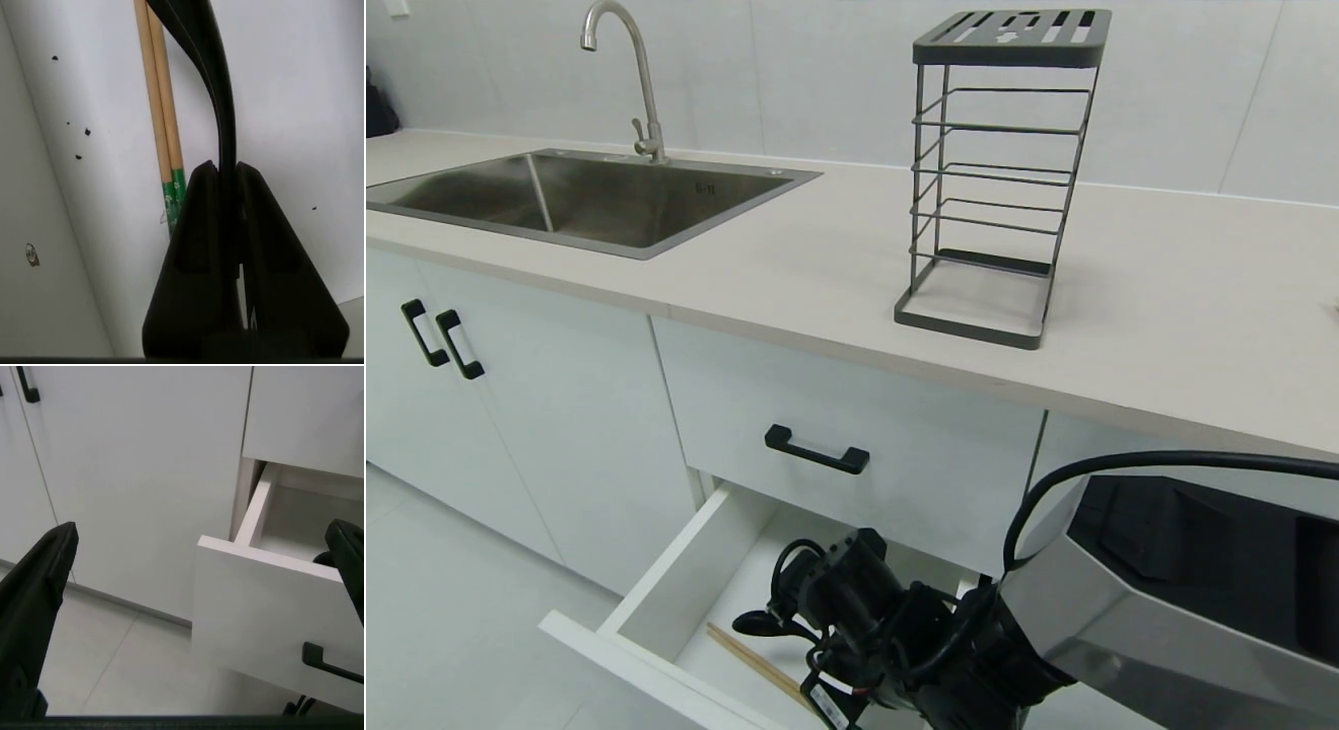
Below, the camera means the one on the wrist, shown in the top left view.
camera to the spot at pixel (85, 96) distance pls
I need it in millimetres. roughly 208 mm
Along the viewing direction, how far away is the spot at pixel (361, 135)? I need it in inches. roughly 8.1 in
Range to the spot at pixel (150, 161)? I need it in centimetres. roughly 20.9 cm
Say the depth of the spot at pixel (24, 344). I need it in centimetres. roughly 13.5 cm
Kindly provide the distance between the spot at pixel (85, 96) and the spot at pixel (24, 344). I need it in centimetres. roughly 13.9 cm
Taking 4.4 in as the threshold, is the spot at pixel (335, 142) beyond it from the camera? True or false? true
